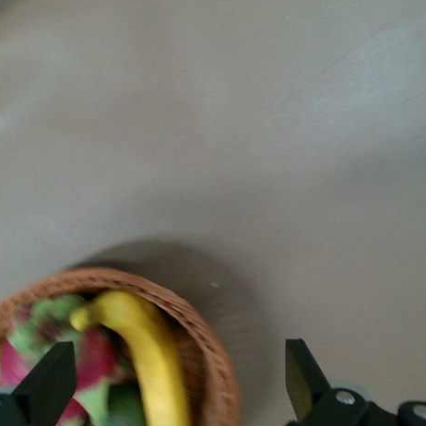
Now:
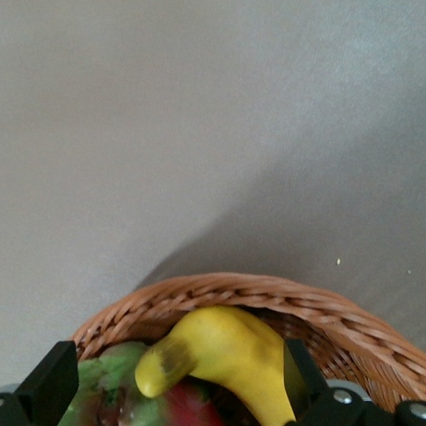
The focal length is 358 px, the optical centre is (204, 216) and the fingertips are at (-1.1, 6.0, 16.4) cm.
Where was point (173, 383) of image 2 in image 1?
[92, 326]
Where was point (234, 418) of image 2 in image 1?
[121, 351]
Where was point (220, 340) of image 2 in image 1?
[124, 312]
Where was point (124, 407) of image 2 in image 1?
[62, 330]
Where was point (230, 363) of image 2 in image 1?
[126, 325]
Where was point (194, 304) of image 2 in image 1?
[117, 288]
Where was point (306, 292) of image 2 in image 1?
[178, 303]
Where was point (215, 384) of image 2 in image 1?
[115, 332]
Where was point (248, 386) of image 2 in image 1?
[132, 339]
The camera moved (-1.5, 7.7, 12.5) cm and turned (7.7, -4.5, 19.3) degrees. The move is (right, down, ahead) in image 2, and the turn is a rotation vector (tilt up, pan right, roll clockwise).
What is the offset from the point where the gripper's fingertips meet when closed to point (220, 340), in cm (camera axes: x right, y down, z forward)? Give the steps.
In image 1: (124, 312)
Lens distortion: small
With the camera's turn undone = (124, 312) rotated by (-7.7, 4.5, -19.3) degrees = (195, 381)
Shift in y = 381 − 340 = 41 px
Pixels from centre = 381 − 216 = 165 px
Depth = (focal length × move down − pixels from centre × move ahead) ÷ shift = (358 × 7.7 − 165 × 12.5) ÷ 41 = (2756.6 − 2062.5) ÷ 41 = 694.1 ÷ 41 = 16.9 cm
Right of the camera = (x − centre x) × depth ÷ focal length = (220 − 204) × 16.9 ÷ 358 = 0.8 cm
Down from the camera = (y − centre y) × depth ÷ focal length = (340 − 216) × 16.9 ÷ 358 = 5.9 cm
From the fingertips = (right, down, depth) − fingertips = (0.8, 5.9, 16.9) − (-1.1, 6.0, 16.4) = (1.9, -0.1, 0.5) cm
Between the fingers? maybe
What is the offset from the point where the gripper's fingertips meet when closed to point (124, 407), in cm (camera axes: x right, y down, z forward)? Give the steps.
In image 1: (62, 330)
Lens distortion: small
With the camera's turn undone = (62, 330) rotated by (-7.7, 4.5, -19.3) degrees = (141, 420)
Shift in x = 141 − 124 = 17 px
Pixels from centre = 141 − 204 = -63 px
Depth = (focal length × move right − pixels from centre × move ahead) ÷ shift = (358 × (-1.5) − (-63) × 12.5) ÷ 17 = (-537 − (-787.5)) ÷ 17 = 250.5 ÷ 17 = 14.7 cm
Right of the camera = (x − centre x) × depth ÷ focal length = (124 − 204) × 14.7 ÷ 358 = -3.3 cm
Down from the camera = (y − centre y) × depth ÷ focal length = (407 − 216) × 14.7 ÷ 358 = 7.8 cm
From the fingertips = (right, down, depth) − fingertips = (-3.3, 7.8, 14.7) − (-1.1, 6.0, 16.4) = (-2.2, 1.8, -1.7) cm
Between the fingers? maybe
